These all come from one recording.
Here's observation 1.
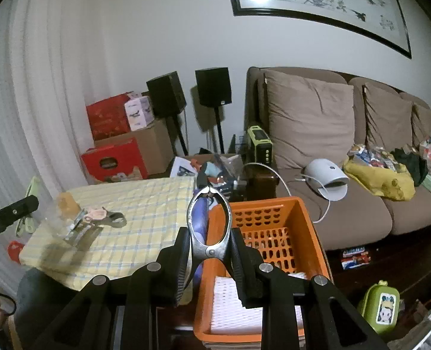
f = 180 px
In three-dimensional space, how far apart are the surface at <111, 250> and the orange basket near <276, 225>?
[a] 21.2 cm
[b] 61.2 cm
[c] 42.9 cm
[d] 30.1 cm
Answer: c
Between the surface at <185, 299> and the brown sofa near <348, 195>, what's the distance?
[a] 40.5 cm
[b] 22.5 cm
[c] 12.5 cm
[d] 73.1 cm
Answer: d
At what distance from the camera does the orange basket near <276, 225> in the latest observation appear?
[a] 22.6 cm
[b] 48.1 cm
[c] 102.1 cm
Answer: b
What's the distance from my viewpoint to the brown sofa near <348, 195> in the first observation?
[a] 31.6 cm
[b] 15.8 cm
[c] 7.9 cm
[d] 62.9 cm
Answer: d
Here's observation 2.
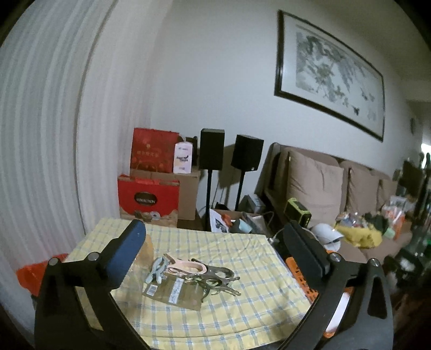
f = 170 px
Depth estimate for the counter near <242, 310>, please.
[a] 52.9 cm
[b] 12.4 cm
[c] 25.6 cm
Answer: c
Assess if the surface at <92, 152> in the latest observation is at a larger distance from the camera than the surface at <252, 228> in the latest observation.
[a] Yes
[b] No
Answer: b
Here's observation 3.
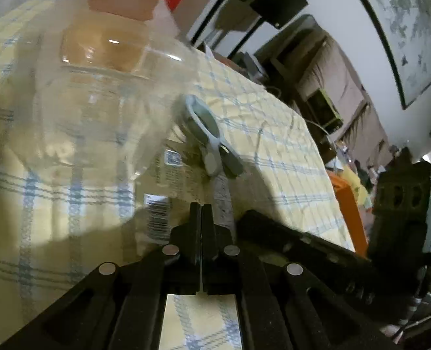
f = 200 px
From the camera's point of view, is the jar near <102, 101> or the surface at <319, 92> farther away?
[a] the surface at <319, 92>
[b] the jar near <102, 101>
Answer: a
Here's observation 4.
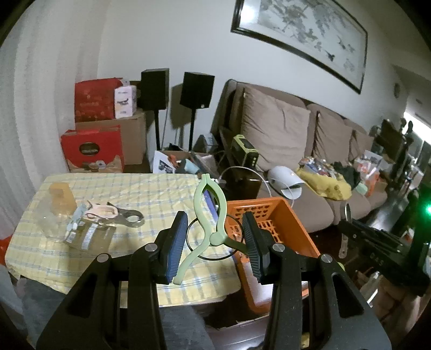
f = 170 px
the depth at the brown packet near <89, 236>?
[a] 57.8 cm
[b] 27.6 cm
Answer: b
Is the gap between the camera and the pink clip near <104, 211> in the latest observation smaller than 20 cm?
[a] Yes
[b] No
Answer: b
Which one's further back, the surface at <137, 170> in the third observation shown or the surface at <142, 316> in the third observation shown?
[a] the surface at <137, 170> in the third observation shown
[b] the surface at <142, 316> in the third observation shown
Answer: a
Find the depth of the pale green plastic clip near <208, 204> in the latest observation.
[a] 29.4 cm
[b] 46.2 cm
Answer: b
